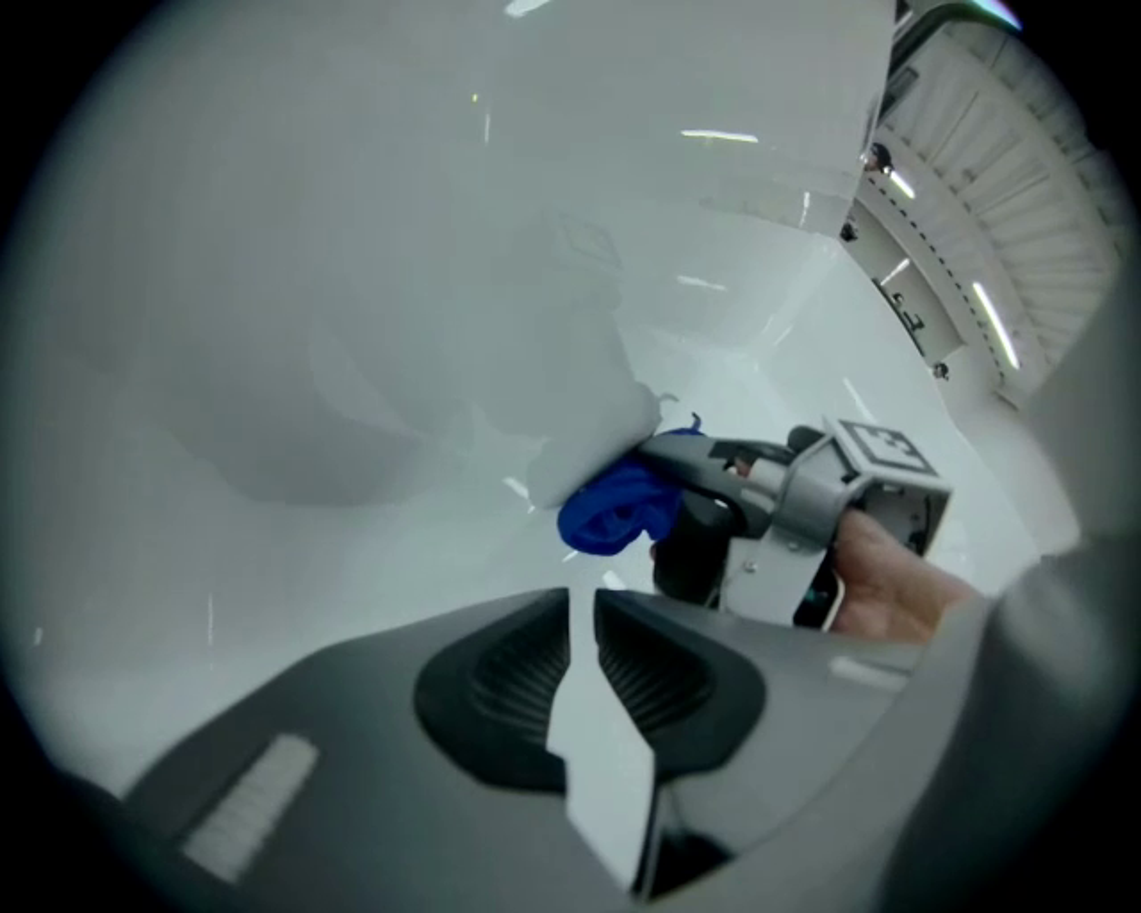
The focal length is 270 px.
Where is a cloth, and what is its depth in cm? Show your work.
Position in the image: (617, 507)
Opposite edges: (574, 548), (666, 480)
Span in the image = sqrt((666 - 574)^2 + (548 - 480)^2) = 114 px
True span ≈ 7.9 cm
Depth = focal length * true span / span in the image = 270 * 7.9 / 114 = 18.7 cm
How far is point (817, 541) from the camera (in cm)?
9.7
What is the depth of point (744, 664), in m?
0.05
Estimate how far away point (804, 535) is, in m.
0.10
